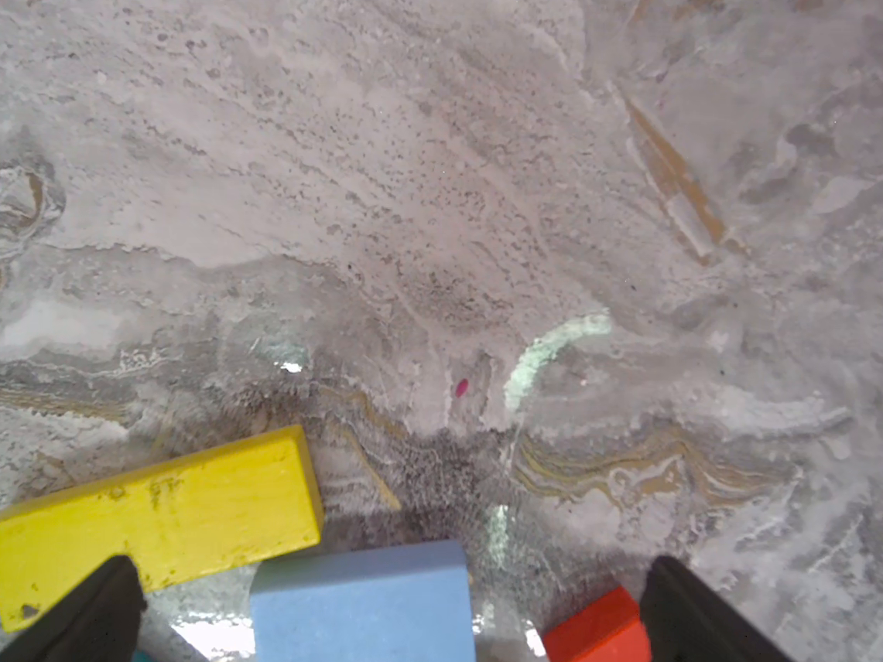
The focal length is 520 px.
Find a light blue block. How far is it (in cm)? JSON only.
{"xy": [362, 617], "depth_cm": 14.3}
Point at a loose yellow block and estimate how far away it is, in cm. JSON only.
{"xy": [152, 523], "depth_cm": 14.1}
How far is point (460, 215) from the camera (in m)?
0.155
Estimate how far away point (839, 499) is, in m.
0.160
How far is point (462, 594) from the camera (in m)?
0.144
